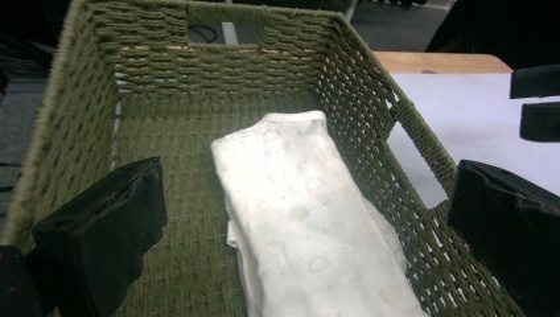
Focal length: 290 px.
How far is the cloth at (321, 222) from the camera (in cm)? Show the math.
Physical span ≈ 13.4 cm
Opposite edges: (236, 247), (374, 207)
Span in the image = √((374 - 236)² + (247 - 207)²) = 144 px
Distance = focal length · physical span / span in the image = 290 · 13.4 / 144 = 27.0 cm
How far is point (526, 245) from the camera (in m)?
0.07
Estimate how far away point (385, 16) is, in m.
2.19
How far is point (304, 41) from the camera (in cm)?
33.8
